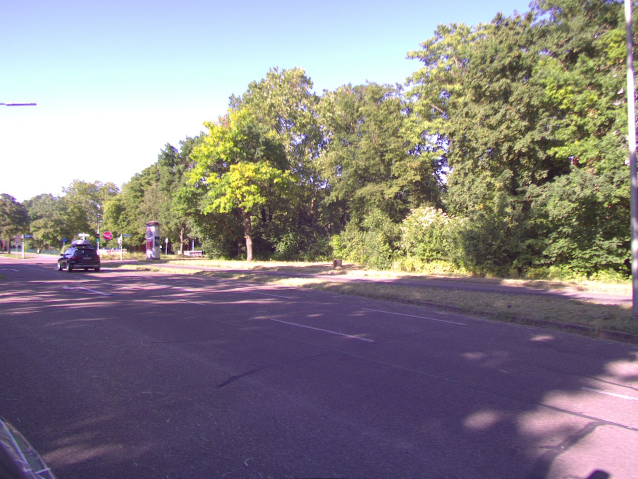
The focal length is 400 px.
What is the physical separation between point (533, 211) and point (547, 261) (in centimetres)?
227

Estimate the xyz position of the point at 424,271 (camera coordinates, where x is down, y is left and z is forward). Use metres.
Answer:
(1.66, -5.69, 21.41)

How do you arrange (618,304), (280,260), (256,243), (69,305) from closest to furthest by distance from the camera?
(618,304) → (69,305) → (280,260) → (256,243)

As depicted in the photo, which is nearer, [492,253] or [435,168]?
[492,253]

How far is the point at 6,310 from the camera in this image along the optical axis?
977 centimetres

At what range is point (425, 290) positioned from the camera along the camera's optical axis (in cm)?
1367

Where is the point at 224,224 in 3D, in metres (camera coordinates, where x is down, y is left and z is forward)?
(-1.40, 9.16, 38.75)

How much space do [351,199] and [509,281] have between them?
2179 centimetres

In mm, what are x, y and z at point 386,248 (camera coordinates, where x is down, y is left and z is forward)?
(533, -4054, 23832)

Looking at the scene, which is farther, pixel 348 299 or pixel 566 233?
pixel 566 233

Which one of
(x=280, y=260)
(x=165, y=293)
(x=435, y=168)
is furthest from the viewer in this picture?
(x=280, y=260)

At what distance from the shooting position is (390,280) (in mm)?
18700

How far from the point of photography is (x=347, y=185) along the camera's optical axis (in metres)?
32.1

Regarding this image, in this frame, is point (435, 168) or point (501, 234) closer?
point (501, 234)

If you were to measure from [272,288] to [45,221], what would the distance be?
257ft

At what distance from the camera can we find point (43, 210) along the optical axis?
79113mm

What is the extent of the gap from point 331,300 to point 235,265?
838 inches

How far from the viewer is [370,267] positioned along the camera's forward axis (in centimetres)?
2517

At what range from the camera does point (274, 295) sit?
46.2 feet

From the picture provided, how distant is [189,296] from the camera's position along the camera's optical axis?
13242mm

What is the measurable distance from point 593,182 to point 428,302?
279 inches

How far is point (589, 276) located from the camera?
16.4m

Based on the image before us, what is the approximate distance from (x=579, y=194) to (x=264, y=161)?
25.0m
